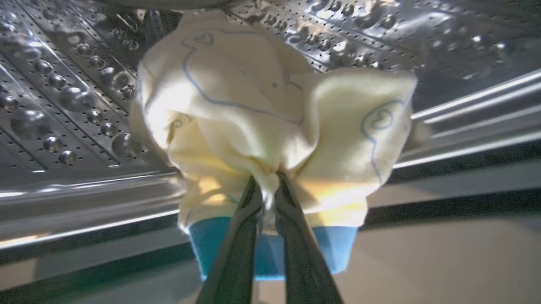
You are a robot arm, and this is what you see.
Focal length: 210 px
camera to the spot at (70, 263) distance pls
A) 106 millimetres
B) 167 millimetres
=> A) 106 millimetres
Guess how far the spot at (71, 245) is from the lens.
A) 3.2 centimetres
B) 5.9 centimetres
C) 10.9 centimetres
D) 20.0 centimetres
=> C) 10.9 centimetres
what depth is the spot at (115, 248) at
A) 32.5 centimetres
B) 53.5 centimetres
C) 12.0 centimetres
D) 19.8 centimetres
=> C) 12.0 centimetres
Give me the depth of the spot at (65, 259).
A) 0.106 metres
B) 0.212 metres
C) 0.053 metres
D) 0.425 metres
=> A) 0.106 metres
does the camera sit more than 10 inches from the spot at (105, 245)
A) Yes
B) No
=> B) No
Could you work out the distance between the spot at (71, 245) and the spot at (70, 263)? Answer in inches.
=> 0.4 inches
